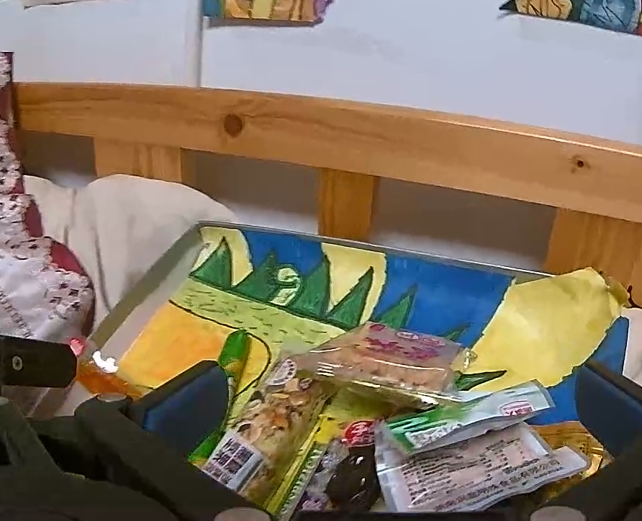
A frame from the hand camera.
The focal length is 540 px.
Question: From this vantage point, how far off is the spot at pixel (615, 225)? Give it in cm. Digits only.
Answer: 35.1

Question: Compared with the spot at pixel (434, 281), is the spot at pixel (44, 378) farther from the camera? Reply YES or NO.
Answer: NO.

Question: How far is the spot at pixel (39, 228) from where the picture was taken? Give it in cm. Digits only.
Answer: 44.7

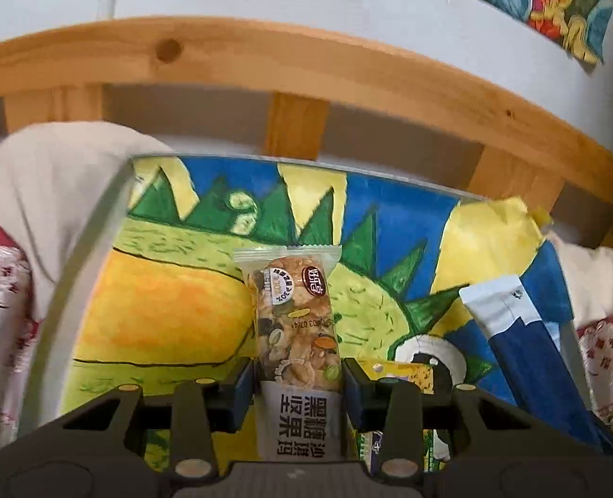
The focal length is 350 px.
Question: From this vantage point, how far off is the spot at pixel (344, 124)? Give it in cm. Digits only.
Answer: 27.2

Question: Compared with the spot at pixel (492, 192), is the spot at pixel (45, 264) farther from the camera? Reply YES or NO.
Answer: NO.

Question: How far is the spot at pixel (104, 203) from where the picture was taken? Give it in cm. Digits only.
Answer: 22.3

